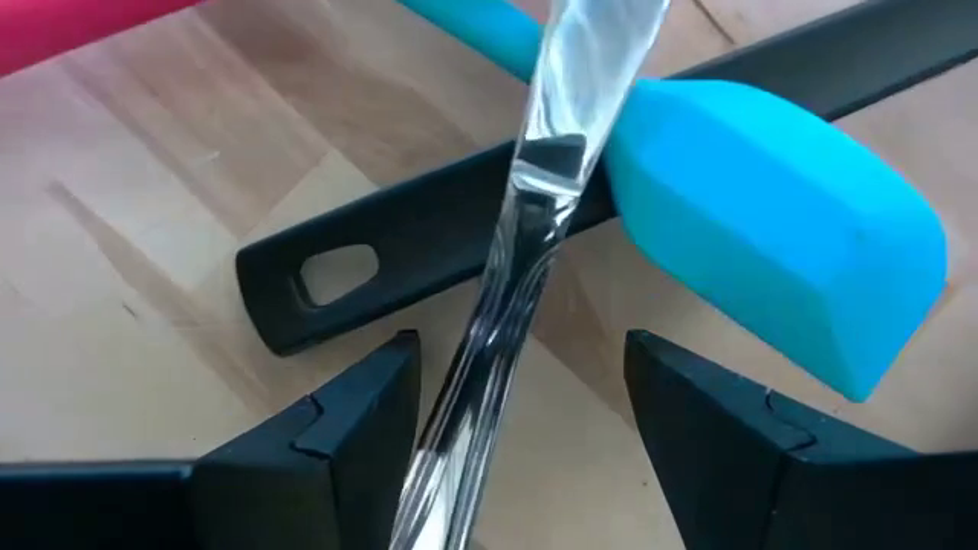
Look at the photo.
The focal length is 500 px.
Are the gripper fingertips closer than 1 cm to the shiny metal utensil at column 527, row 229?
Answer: No
